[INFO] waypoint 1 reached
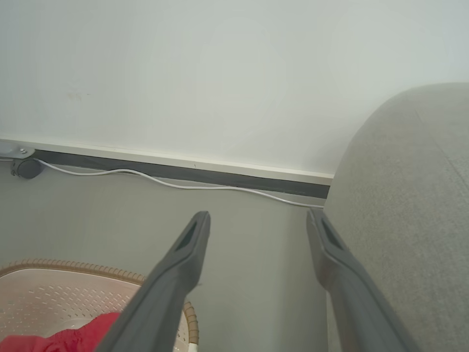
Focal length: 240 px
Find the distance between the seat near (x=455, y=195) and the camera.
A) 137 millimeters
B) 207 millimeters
A
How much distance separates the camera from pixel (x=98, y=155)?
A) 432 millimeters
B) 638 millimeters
B
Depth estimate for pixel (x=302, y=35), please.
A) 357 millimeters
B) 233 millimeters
A
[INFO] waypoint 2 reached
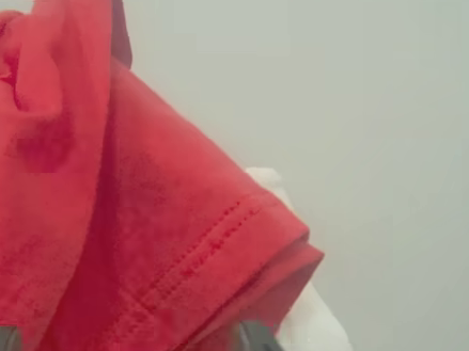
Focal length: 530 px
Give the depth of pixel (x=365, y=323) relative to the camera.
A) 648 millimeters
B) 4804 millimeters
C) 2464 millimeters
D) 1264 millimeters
A
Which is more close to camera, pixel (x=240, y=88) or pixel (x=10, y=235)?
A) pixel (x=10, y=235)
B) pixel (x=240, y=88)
A
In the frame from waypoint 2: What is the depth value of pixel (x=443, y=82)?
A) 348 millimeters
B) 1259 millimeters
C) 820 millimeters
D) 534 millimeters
D
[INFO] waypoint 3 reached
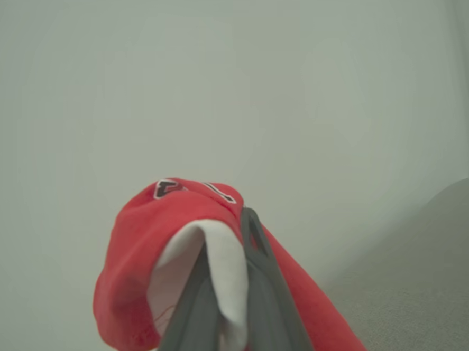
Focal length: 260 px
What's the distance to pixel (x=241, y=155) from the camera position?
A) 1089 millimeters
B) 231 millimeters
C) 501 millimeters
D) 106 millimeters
C
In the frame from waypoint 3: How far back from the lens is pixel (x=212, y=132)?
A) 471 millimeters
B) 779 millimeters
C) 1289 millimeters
A
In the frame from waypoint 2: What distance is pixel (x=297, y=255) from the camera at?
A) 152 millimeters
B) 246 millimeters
A
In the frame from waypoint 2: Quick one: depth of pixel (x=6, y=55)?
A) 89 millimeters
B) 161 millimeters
B
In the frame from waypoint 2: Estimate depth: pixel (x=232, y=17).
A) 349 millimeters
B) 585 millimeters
B
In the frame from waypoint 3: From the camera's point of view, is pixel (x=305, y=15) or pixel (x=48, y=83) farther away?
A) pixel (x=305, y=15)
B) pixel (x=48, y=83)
A
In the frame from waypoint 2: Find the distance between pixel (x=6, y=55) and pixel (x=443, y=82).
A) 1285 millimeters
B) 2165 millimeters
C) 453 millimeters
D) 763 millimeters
C
